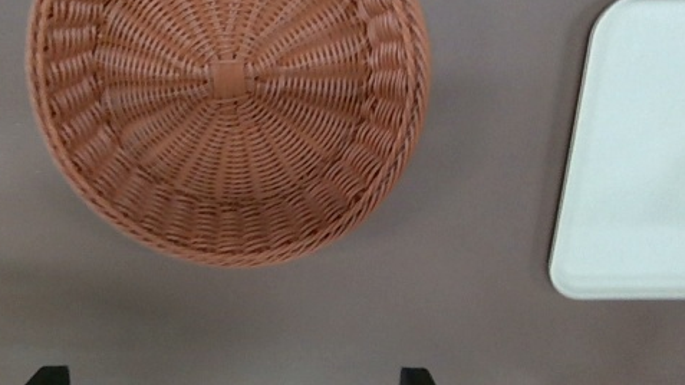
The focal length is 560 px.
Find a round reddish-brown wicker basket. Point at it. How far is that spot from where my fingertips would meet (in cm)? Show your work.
Where the fingertips would meet: at (239, 375), depth: about 16.3 cm
Round reddish-brown wicker basket: at (230, 52), depth: about 43.6 cm
Ahead = object depth - fingertip depth = 43.6 - 16.3 = 27.3 cm
Right of the fingertips: about -2.7 cm
Down from the fingertips: about -16.6 cm
Distance = sqrt(ahead^2 + right^2 + down^2) = sqrt(27.3^2 + (-2.7)^2 + (-16.6)^2) = 32.1 cm
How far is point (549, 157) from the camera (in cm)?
47.4
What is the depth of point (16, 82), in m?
0.463
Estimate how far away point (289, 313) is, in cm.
54.0
